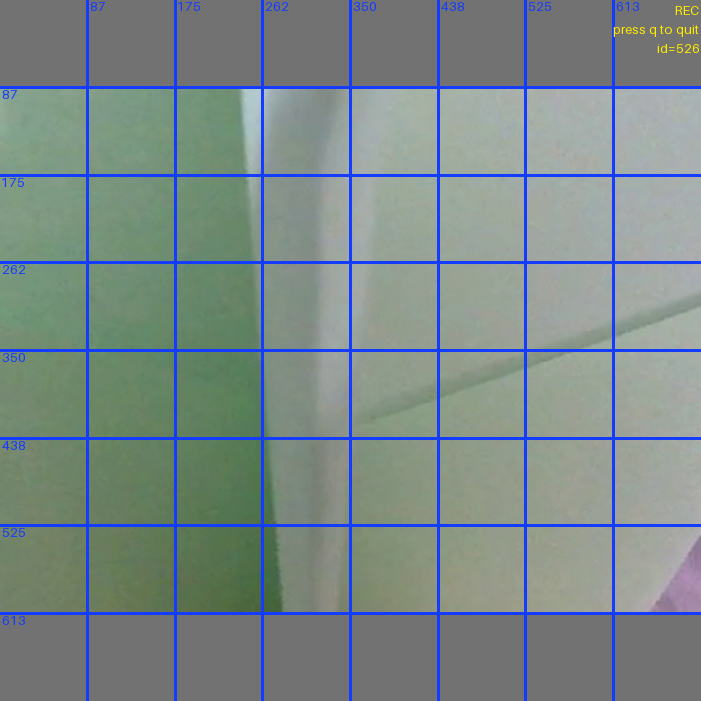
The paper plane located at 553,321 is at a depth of 6.7 centimetres.
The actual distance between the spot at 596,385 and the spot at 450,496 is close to 1.6 centimetres.
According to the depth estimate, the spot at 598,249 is 6.8 centimetres from the camera.
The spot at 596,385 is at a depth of 7.0 centimetres.
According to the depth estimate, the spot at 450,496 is 7.2 centimetres from the camera.
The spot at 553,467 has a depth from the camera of 7.4 centimetres.
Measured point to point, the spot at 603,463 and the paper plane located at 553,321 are 1.6 centimetres apart.
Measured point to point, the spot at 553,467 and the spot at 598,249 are 2.0 centimetres apart.
